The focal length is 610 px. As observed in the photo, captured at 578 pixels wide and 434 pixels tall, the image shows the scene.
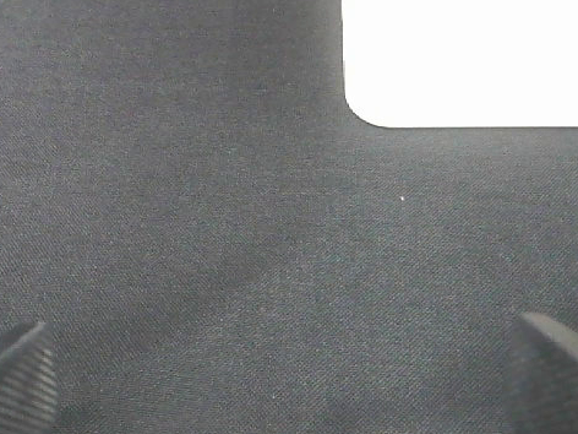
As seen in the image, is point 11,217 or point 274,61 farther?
point 274,61

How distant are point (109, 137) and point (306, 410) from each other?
0.775 feet

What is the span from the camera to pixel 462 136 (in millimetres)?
438

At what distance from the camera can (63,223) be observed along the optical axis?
40.1 centimetres

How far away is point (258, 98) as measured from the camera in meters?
0.458

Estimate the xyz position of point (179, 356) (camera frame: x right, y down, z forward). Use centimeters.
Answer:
(-6.3, 8.0, 35.4)

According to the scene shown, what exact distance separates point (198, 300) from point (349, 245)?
0.331 feet

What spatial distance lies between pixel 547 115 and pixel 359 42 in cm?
15.0

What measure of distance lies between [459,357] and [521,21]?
19.2 centimetres

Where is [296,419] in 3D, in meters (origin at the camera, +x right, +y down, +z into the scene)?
(0.004, 0.110, 0.335)

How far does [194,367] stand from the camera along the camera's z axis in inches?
13.78

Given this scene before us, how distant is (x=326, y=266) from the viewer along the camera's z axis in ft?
1.259

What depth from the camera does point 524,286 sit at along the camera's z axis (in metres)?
0.376

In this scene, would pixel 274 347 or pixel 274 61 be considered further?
pixel 274 61

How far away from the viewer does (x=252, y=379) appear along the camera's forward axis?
347 millimetres

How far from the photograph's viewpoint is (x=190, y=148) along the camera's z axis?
0.434m

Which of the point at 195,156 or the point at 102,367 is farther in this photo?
the point at 195,156

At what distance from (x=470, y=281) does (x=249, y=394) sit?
150 millimetres

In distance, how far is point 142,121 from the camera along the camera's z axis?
0.447 m

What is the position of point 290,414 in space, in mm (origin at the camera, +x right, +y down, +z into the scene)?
(1, 107, 336)

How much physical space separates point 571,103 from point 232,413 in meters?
0.295
